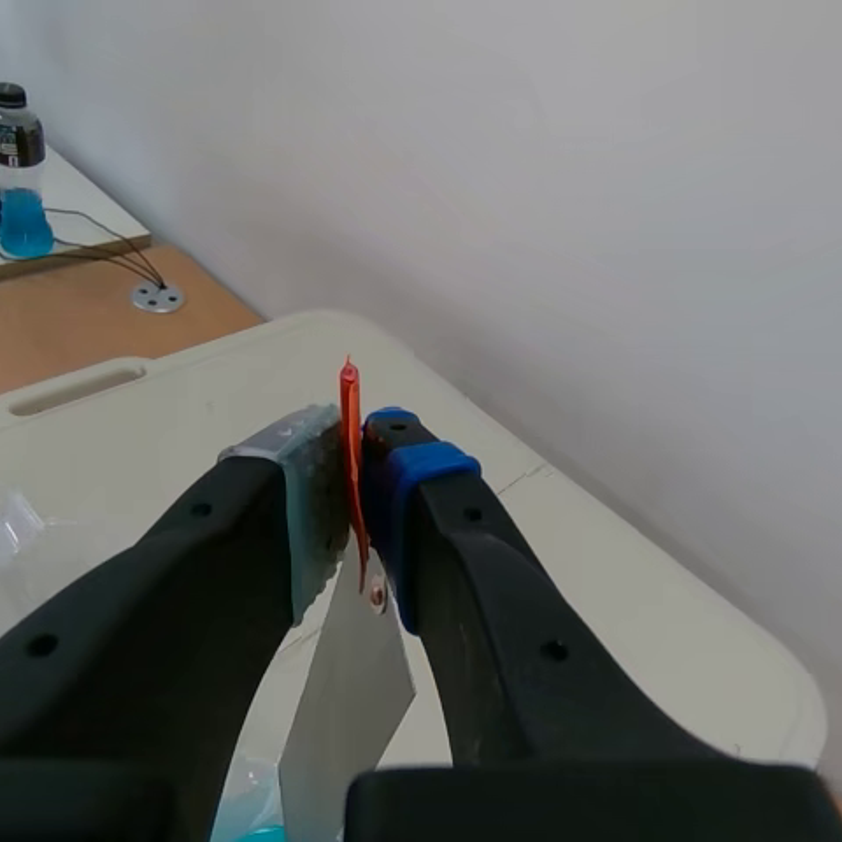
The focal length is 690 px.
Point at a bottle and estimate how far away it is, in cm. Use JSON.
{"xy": [14, 148], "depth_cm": 86.6}
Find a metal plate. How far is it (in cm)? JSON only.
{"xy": [151, 299], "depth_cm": 99.3}
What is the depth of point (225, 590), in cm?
8.5
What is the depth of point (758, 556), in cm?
66.5
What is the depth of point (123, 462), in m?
0.487
